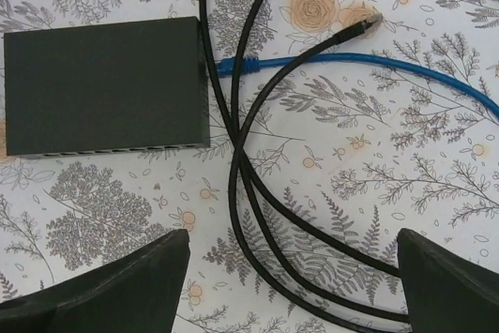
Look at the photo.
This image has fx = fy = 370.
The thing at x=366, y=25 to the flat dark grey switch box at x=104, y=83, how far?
Approx. 20.8 centimeters
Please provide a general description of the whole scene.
A dark, flat box lies on a light surface printed with grey botanical drawings and a few orange-toned flowers. Black cabling crosses the middle of the view, and a blue cable extends from beside the box towards the right. Two dark gripper fingers appear at the lower corners.
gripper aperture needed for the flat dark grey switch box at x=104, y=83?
Approx. 10.0 centimeters
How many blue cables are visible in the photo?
One blue cable
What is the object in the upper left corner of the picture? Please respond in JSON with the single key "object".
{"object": "flat dark box"}
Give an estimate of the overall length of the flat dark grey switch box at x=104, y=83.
Approx. 16.1 centimeters
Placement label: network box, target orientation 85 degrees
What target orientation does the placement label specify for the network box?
The label specifies a target orientation of 85 degrees.
